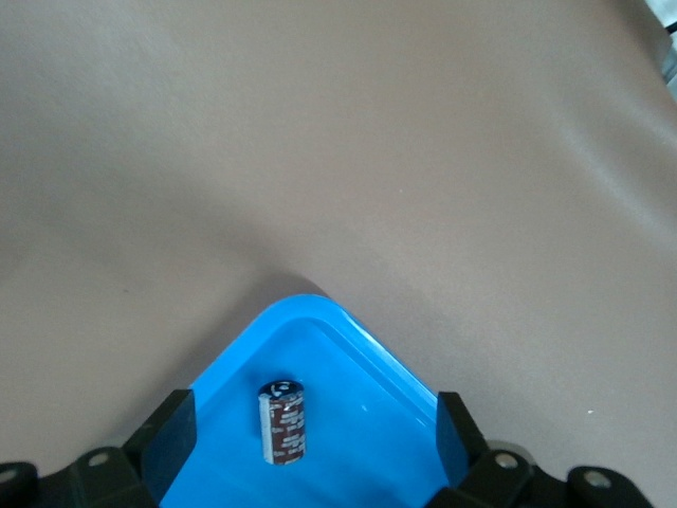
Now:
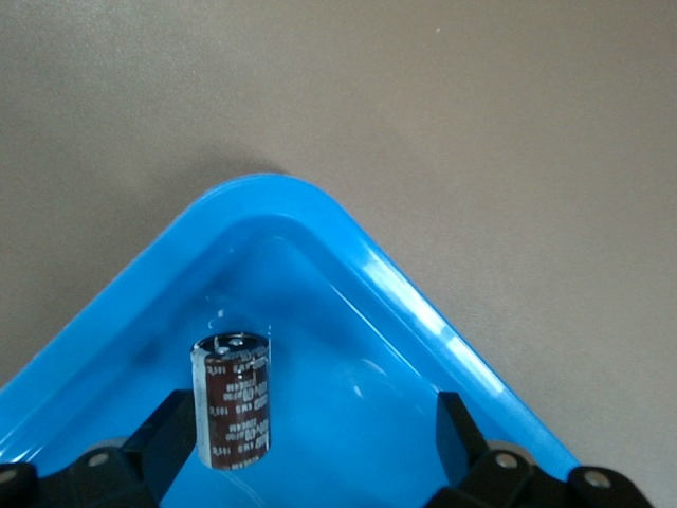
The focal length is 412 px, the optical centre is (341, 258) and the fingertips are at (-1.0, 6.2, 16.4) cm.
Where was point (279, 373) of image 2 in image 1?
[311, 406]
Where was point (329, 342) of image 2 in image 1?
[344, 386]
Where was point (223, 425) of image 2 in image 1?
[280, 438]
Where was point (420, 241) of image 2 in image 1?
[397, 321]
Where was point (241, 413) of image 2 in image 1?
[290, 431]
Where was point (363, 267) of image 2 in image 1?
[362, 345]
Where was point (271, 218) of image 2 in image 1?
[305, 319]
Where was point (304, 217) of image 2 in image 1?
[325, 318]
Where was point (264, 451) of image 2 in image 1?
[303, 453]
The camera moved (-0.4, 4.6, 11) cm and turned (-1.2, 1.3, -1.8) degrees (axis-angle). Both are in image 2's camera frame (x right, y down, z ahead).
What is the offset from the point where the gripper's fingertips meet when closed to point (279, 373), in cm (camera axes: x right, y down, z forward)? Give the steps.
Match in image 1: (311, 406)
Lens distortion: small
Without the rotation = (311, 406) rotated by (1.2, -1.3, 1.8) degrees = (297, 395)
Disparity in y = 395 - 373 = 22 px
Pixels from centre = 395 - 258 = 137 px
Depth = (focal length * move down - pixels from centre * move ahead) / disparity = (412 * 4.6 - 137 * 11) / 22 = (1895.2 - 1507) / 22 = 388.2 / 22 = 17.6 cm
Right of the camera = (x - centre x) * depth / focal length = (279 - 341) * 17.6 / 412 = -2.6 cm
Down from the camera = (y - centre y) * depth / focal length = (373 - 258) * 17.6 / 412 = 4.9 cm
From the fingertips = (right, down, depth) - fingertips = (-2.6, 4.9, 17.6) - (-1.0, 6.2, 16.4) = (-1.6, -1.3, 1.2) cm
Would the fingertips close on that exact spot? maybe
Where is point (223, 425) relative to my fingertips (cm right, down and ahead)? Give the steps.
Match in image 1: (280, 438)
Lens distortion: small
Without the rotation = (280, 438) rotated by (1.2, -1.3, 1.8) degrees = (266, 426)
Disparity in x = 266 - 223 = 43 px
Pixels from centre = 266 - 341 = -75 px
Depth = (focal length * move right - pixels from centre * move ahead) / disparity = (412 * (-0.4) - (-75) * 11) / 43 = (-164.8 - (-825)) / 43 = 660.2 / 43 = 15.4 cm
Right of the camera = (x - centre x) * depth / focal length = (223 - 341) * 15.4 / 412 = -4.4 cm
Down from the camera = (y - centre y) * depth / focal length = (425 - 258) * 15.4 / 412 = 6.2 cm
From the fingertips = (right, down, depth) - fingertips = (-4.4, 6.2, 15.4) - (-1.0, 6.2, 16.4) = (-3.4, 0.0, -1.0) cm
Would the fingertips close on that exact spot? maybe
